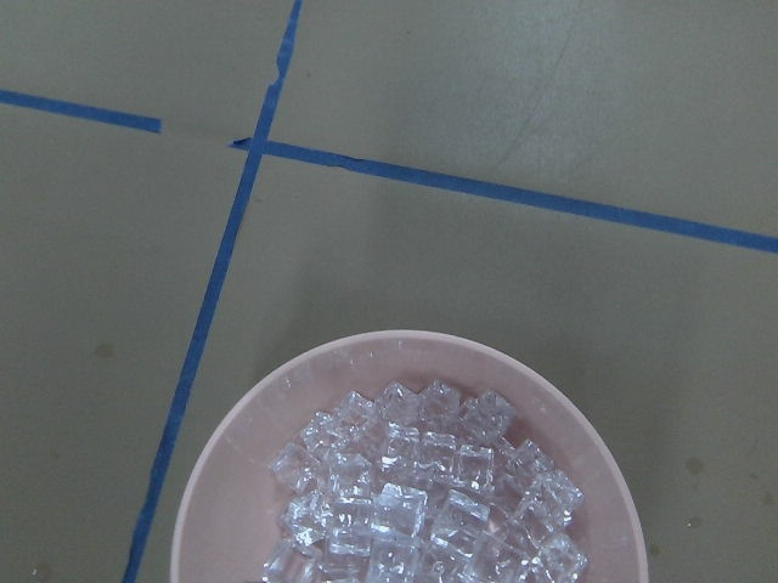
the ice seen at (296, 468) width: 2 cm
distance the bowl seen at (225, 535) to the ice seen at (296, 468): 5 cm
